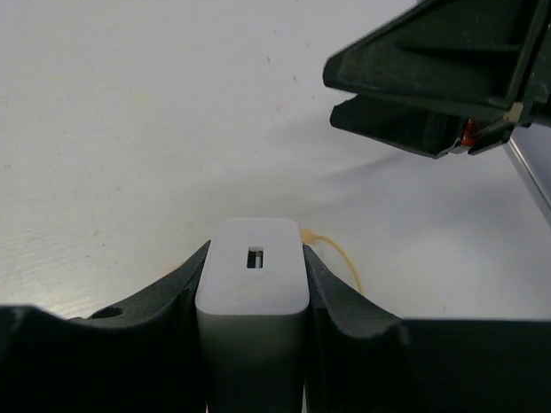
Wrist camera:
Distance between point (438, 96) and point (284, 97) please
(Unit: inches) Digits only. 10.0
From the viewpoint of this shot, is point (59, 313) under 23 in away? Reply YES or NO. YES
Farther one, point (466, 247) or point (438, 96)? point (466, 247)
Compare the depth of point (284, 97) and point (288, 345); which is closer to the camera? point (288, 345)
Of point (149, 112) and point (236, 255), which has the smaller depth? point (236, 255)
